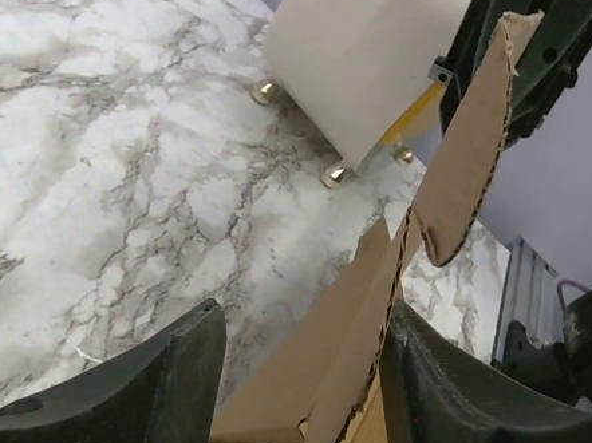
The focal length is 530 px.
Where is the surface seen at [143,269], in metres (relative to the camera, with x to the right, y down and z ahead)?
(-0.109, 0.035, 0.382)

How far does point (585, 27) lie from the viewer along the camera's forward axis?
11.33 inches

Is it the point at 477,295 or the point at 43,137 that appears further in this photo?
the point at 477,295

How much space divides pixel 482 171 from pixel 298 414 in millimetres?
113

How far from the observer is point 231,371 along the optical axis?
373 millimetres

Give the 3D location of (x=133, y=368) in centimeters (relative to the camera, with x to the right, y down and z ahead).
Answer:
(-2.8, 2.6, 9.2)

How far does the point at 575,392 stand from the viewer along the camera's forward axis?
1.668 feet

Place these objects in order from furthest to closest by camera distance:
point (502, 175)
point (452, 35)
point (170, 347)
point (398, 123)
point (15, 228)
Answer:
1. point (502, 175)
2. point (398, 123)
3. point (452, 35)
4. point (15, 228)
5. point (170, 347)

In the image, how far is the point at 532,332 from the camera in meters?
0.657

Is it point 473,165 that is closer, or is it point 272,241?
point 473,165

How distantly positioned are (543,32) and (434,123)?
0.322 meters

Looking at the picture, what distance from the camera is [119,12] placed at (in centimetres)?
55.0

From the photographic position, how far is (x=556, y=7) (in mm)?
265

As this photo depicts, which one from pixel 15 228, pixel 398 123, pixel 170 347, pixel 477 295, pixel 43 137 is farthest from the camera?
pixel 477 295

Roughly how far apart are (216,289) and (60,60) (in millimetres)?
238

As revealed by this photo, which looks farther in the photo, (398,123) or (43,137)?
(398,123)

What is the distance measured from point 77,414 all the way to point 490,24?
0.281 meters

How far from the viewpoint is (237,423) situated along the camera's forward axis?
0.201m

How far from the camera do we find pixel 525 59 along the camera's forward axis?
0.274m

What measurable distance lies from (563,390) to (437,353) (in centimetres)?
51.3

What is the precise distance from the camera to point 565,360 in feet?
1.725

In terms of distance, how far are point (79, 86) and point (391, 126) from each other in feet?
0.899

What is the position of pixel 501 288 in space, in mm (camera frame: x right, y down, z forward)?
(280, 91, 696)
